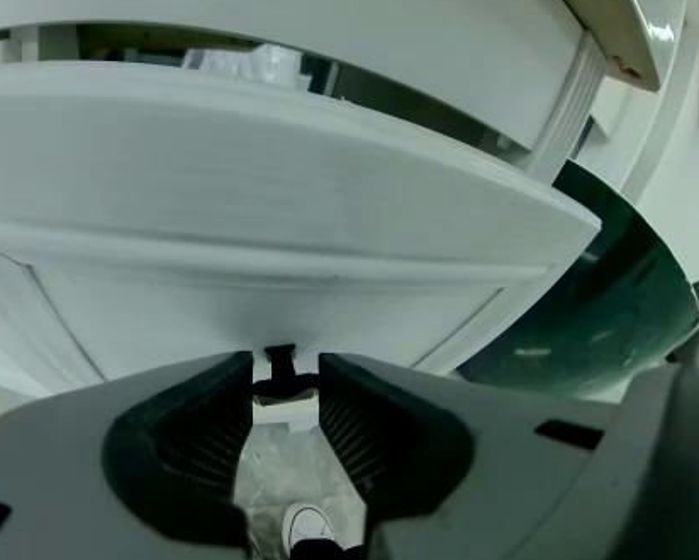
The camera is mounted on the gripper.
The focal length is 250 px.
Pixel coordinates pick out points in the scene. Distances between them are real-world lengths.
The distance separating pixel 350,22 and pixel 465,55 is roughly 58mm.
The z-distance from the camera to pixel 362,375 is 86mm.
From the lens, pixel 436,14 is about 72mm away.
Judging by eye, pixel 328,51 is 73mm from the camera.
